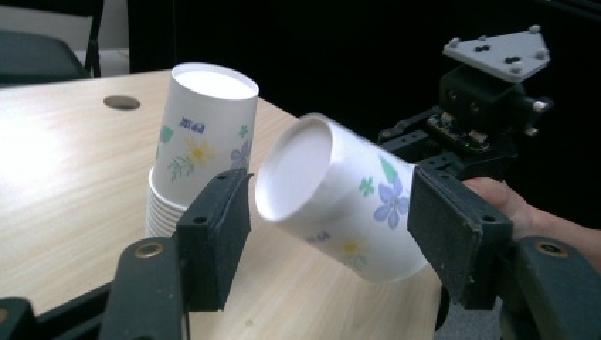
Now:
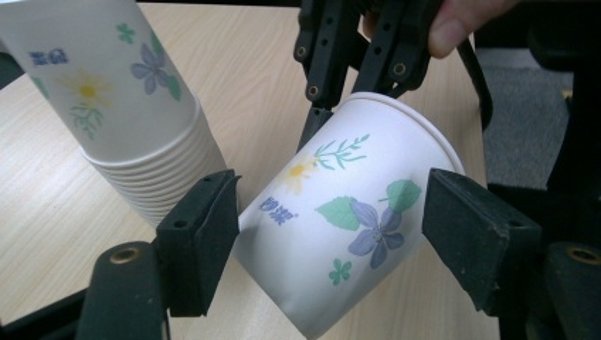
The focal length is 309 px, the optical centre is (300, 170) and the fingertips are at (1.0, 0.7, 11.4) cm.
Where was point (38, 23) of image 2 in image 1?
[204, 107]
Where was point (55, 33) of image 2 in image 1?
[208, 116]
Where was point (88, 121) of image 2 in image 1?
[181, 169]
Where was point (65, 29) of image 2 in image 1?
[216, 117]
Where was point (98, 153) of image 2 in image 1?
[165, 191]
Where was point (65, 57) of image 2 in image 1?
[203, 130]
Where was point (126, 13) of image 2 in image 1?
[250, 120]
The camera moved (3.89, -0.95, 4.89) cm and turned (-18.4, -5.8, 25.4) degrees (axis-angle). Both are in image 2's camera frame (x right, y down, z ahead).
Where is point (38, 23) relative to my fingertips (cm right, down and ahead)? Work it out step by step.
Match in image 1: (204, 107)
Lens distortion: small
Without the rotation = (204, 107) rotated by (18.4, 5.8, -25.4) degrees = (187, 47)
Disparity in x = 187 - 38 = 149 px
Pixels from centre = 187 - 300 = -113 px
Depth = (focal length × move right - pixels from centre × move ahead) / disparity = (309 × 3.89 - (-113) × 4.89) / 149 = (1202.01 - (-552.57)) / 149 = 1754.58 / 149 = 11.8 cm
Right of the camera = (x - centre x) × depth / focal length = (38 - 300) × 11.8 / 309 = -10.0 cm
Down from the camera = (y - centre y) × depth / focal length = (23 - 170) × 11.8 / 309 = -5.6 cm
Offset = (right, down, depth) - fingertips = (-10.0, -5.6, 11.8) - (1.0, 0.7, 11.4) = (-11.0, -6.3, 0.4) cm
Between the fingers? no
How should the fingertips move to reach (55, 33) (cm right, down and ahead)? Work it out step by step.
Match in image 1: (208, 116)
Lens distortion: small
Without the rotation = (208, 116) rotated by (18.4, 5.8, -25.4) degrees = (196, 54)
Disparity in x = 196 - 55 = 141 px
Pixels from centre = 196 - 300 = -104 px
Depth = (focal length × move right - pixels from centre × move ahead) / disparity = (309 × 3.89 - (-104) × 4.89) / 141 = (1202.01 - (-508.56)) / 141 = 1710.57 / 141 = 12.1 cm
Right of the camera = (x - centre x) × depth / focal length = (55 - 300) × 12.1 / 309 = -9.6 cm
Down from the camera = (y - centre y) × depth / focal length = (33 - 170) × 12.1 / 309 = -5.4 cm
Offset = (right, down, depth) - fingertips = (-9.6, -5.4, 12.1) - (1.0, 0.7, 11.4) = (-10.6, -6.1, 0.7) cm
Between the fingers? no
